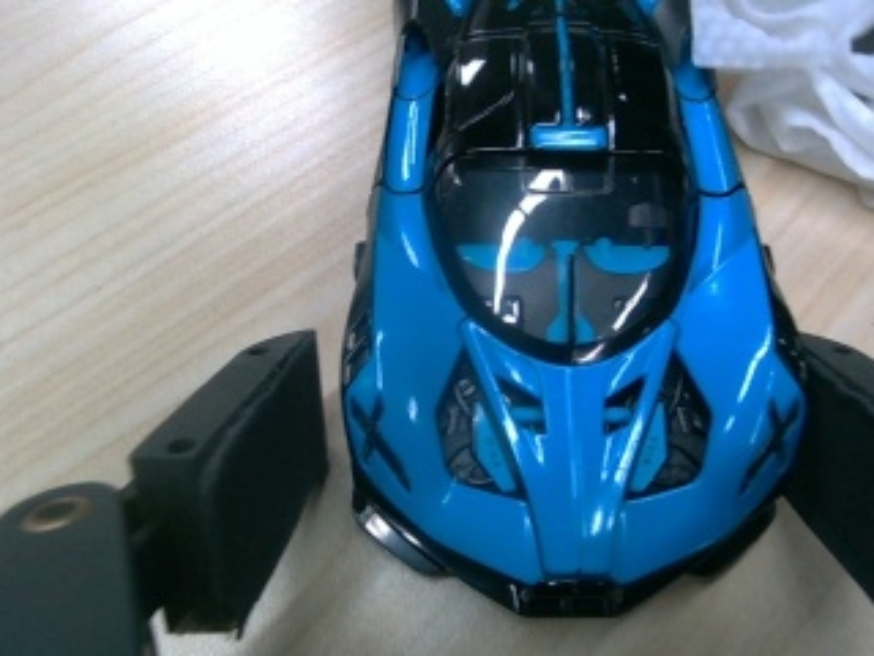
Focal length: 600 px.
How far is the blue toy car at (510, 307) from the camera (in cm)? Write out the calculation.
True size ~ 5.9 cm
Opposite edges: (353, 307), (782, 307)
Size in the image = 782 - 353 = 429 px
Depth = focal length * true size / size in the image = 600 * 5.9 / 429 = 8.3 cm
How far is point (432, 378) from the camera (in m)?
0.08
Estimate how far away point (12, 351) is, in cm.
11.3
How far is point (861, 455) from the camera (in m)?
0.07
